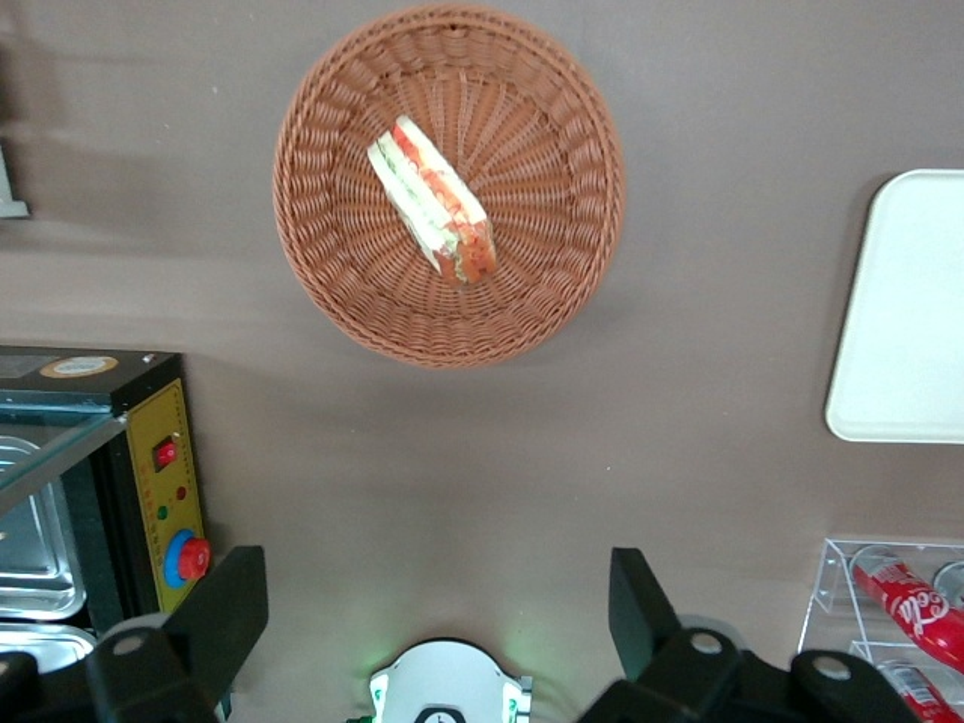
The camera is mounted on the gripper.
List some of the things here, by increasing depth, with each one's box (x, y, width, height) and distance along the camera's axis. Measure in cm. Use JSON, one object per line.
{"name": "wrapped sandwich", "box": [368, 116, 129, 170], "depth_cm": 42.0}
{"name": "brown wicker basket", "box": [274, 5, 351, 363], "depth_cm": 50.3}
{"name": "red soda can", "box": [851, 545, 113, 128], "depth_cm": 56.6}
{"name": "white plastic tray", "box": [825, 170, 139, 273], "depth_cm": 58.1}
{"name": "clear acrylic rack", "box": [798, 538, 166, 176], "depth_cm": 68.2}

